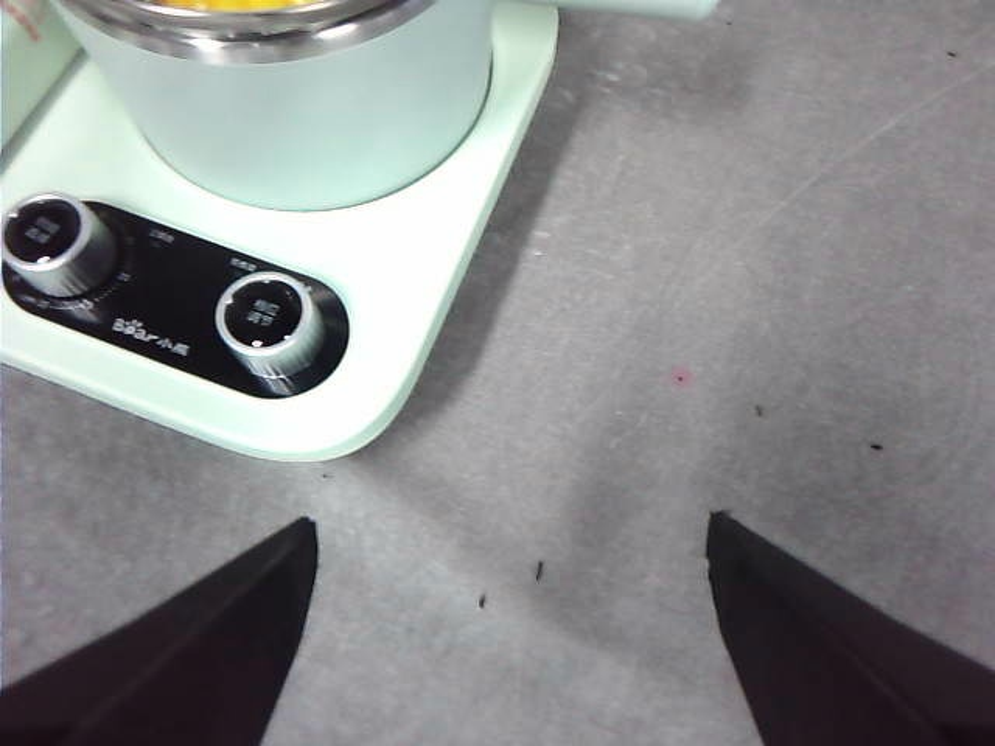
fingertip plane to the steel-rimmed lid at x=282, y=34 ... 11.8 cm
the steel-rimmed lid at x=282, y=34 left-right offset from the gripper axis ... Left by 6.6 cm
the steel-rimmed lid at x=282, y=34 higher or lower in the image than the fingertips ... Higher
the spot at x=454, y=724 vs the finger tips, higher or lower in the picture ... Lower
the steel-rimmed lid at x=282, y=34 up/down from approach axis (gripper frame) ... Up by 8.9 cm
